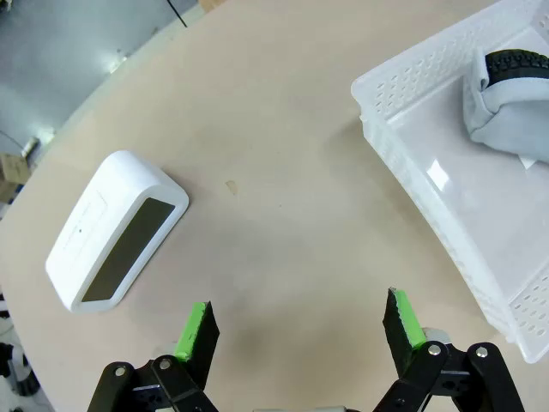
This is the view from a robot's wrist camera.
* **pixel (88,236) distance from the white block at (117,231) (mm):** 26
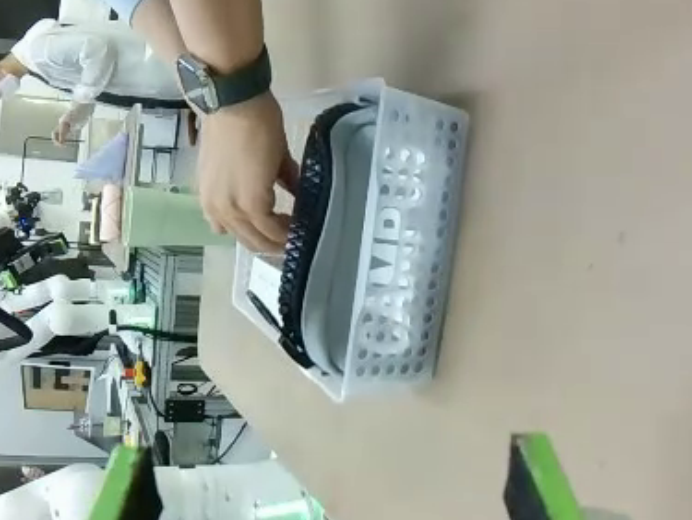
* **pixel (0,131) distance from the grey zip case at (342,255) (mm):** 4787
